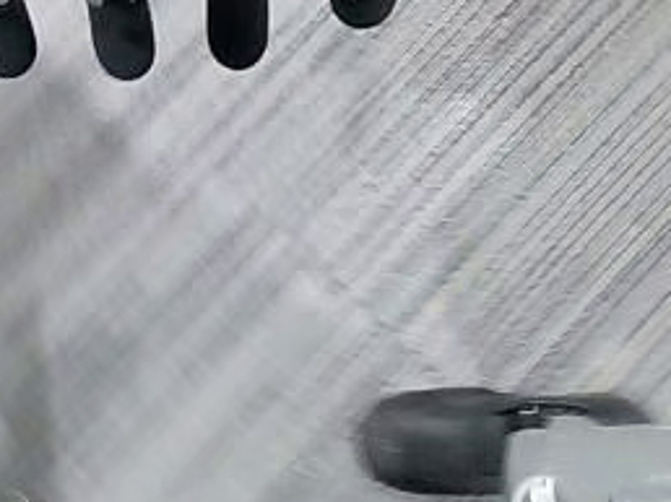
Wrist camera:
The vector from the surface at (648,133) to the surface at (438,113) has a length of 142 mm.
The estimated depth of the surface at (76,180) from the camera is 637 mm.
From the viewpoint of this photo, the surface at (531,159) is 618 mm away.
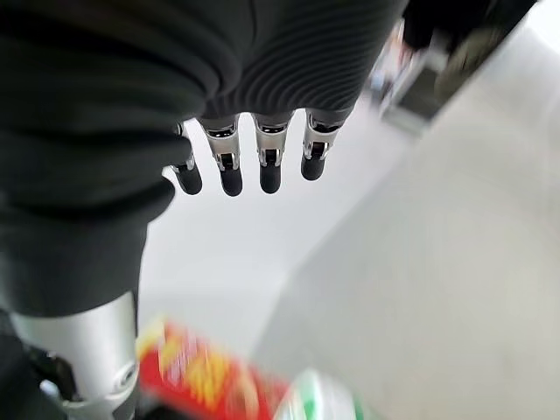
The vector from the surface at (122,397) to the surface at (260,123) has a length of 107 mm.
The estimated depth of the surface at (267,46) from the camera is 65 mm.
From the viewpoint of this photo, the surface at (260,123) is 121 mm away.
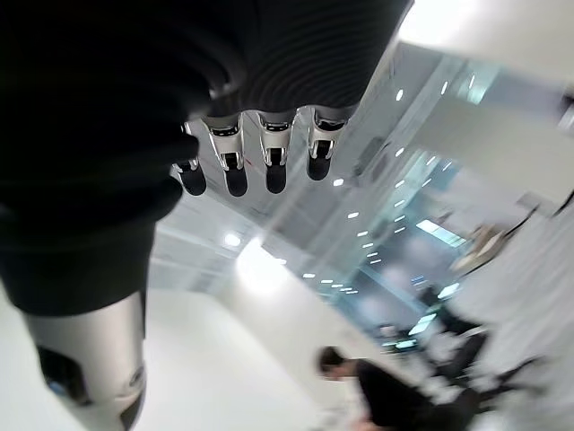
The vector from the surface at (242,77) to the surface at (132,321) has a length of 58 mm.
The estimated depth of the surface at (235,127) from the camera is 138 mm.
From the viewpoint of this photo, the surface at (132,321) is 65 mm away.
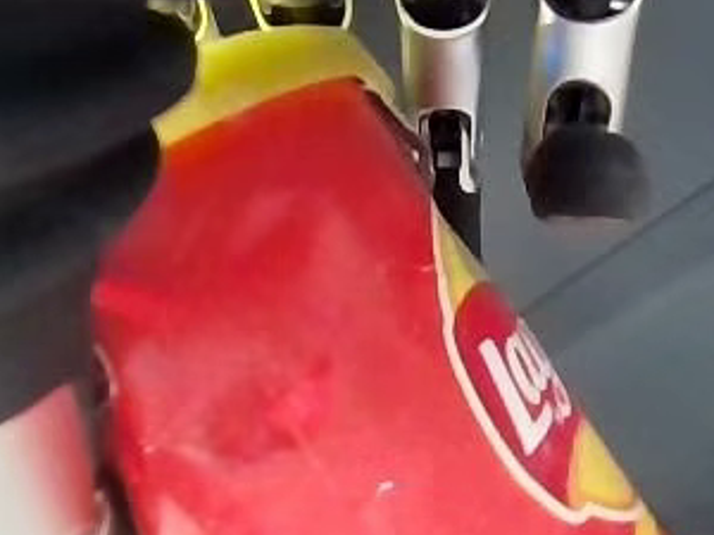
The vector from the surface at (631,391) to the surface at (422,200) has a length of 471 mm.
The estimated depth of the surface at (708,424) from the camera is 499 mm.
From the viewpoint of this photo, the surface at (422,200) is 100 mm away.
